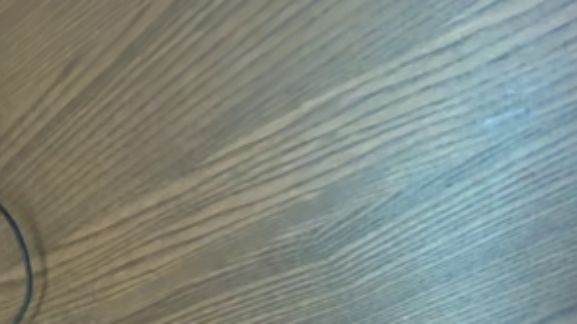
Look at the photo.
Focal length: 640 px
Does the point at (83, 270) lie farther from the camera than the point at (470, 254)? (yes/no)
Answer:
yes
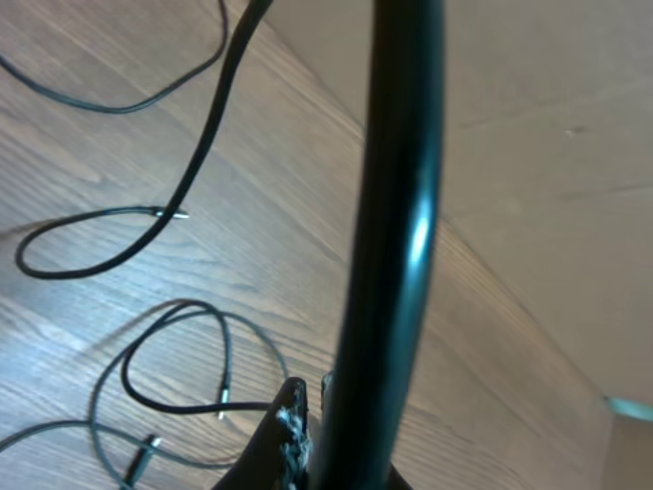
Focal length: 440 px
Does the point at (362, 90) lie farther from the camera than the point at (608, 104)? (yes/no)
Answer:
yes
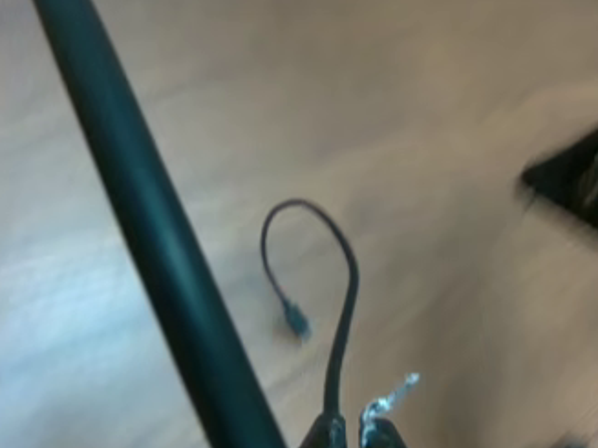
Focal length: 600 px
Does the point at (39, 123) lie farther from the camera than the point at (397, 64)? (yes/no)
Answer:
no
